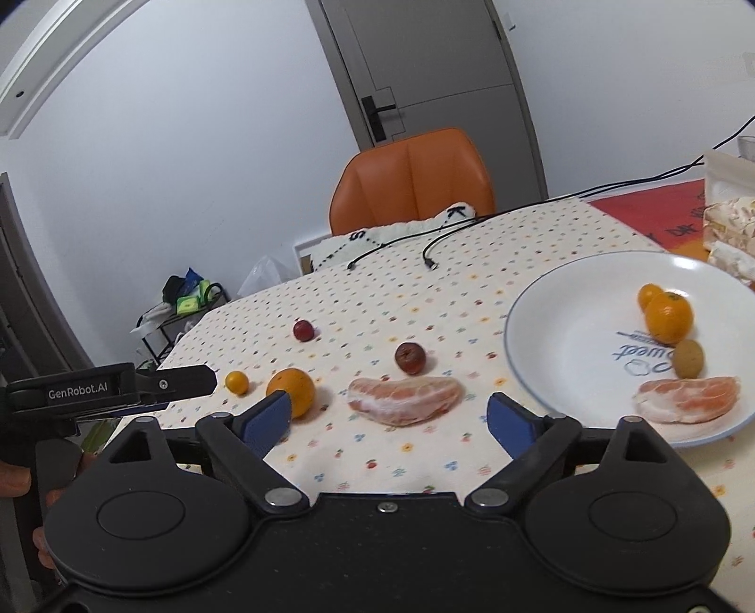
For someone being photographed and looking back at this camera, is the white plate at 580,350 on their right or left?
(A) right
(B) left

(B) left

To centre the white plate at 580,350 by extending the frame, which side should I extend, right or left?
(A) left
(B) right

(B) right

